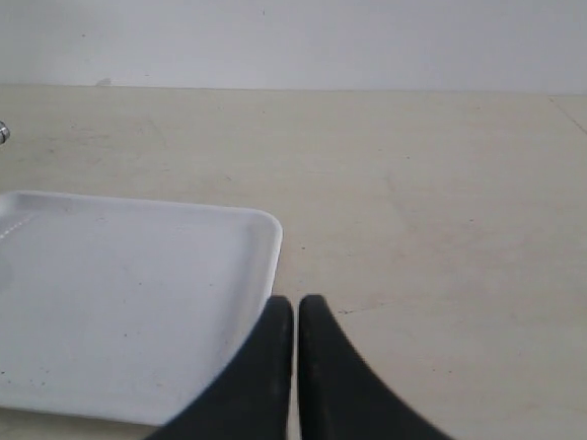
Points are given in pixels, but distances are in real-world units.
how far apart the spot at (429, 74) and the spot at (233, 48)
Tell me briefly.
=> 10.1 in or so.
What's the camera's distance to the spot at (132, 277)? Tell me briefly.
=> Looks like 14.7 in.
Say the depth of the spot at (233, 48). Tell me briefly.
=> About 24.8 in from the camera.
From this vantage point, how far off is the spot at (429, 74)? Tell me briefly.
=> Looks like 25.5 in.
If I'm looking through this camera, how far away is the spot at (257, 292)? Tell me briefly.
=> Looks like 14.2 in.
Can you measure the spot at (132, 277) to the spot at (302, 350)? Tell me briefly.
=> I get 11.9 in.
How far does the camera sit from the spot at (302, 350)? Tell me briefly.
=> I'd say 3.7 in.
